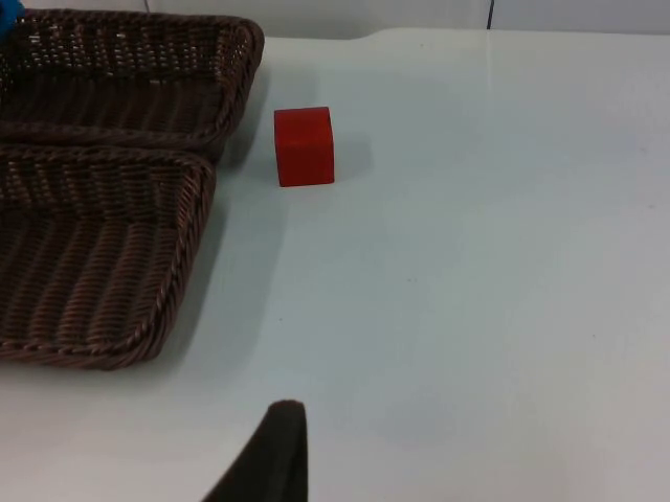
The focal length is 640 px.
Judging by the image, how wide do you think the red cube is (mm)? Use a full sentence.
Edge to edge, the red cube spans 48 millimeters.
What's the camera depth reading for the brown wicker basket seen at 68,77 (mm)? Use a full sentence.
The distance between the lens and the brown wicker basket seen at 68,77 is 667 millimeters.
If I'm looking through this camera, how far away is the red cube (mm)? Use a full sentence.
The camera sees the red cube at a depth of 540 millimeters.
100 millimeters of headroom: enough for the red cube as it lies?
yes
